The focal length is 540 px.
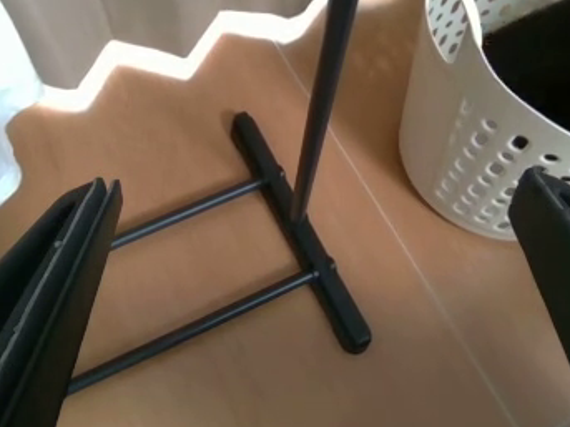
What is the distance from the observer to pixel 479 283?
81.3 centimetres

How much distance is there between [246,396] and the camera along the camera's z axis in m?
0.725

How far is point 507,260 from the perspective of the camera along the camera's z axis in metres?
0.834

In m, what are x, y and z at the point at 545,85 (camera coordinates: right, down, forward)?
(0.339, -0.167, 0.711)

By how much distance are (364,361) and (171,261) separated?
31.1 cm

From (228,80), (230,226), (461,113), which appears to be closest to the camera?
(461,113)

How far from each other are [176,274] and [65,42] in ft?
1.237

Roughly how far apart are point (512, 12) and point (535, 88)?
0.617 ft

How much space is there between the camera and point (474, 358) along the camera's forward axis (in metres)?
0.766

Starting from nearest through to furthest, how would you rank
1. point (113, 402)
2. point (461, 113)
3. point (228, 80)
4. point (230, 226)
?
1. point (461, 113)
2. point (113, 402)
3. point (230, 226)
4. point (228, 80)

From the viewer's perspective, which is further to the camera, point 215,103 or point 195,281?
point 215,103

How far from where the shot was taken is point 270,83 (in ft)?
3.102

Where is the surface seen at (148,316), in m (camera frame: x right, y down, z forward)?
(-0.193, 0.145, 0.761)

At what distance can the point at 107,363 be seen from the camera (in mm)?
715

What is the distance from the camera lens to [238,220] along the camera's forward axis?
831 mm

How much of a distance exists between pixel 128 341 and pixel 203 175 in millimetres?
278

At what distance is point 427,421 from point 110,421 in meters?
0.420

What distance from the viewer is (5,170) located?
0.469 meters

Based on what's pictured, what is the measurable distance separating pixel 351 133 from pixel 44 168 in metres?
0.499

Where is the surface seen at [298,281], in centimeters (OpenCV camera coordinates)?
(1.8, 9.7, 77.4)

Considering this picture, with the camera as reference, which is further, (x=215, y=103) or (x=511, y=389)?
(x=215, y=103)

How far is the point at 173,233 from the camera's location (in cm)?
81.6

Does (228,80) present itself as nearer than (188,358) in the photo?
No
